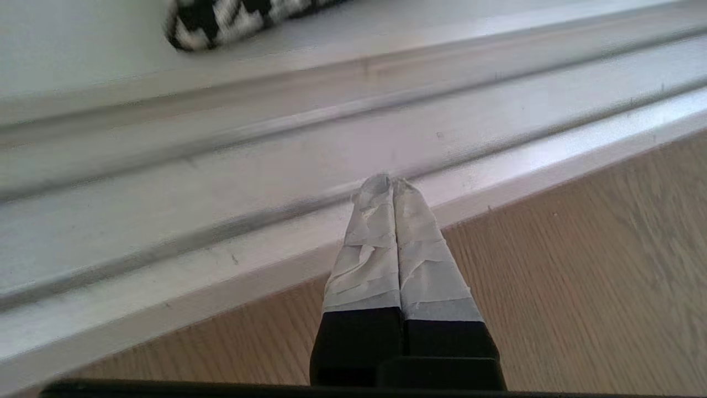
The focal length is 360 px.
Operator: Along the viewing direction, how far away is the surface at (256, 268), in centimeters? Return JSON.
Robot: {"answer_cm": 16.2}
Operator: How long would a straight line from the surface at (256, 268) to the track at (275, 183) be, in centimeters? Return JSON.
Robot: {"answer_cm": 4.0}
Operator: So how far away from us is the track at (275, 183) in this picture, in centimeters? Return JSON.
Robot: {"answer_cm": 16.7}
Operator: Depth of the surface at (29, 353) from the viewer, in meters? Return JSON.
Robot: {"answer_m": 0.135}
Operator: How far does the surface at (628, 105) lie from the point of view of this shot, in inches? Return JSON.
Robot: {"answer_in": 9.7}
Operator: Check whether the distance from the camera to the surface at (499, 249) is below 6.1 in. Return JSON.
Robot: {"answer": false}
